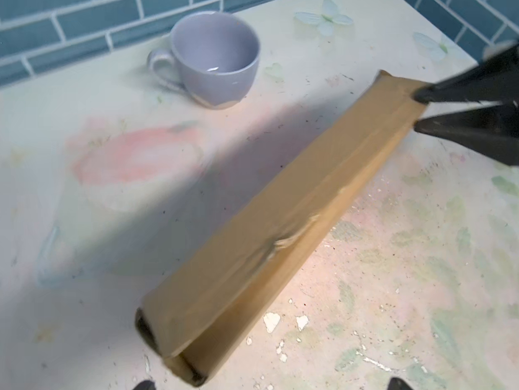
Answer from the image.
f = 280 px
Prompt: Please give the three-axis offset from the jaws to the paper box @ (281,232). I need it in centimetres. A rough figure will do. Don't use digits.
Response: Right by one centimetre, up by one centimetre and forward by eight centimetres.

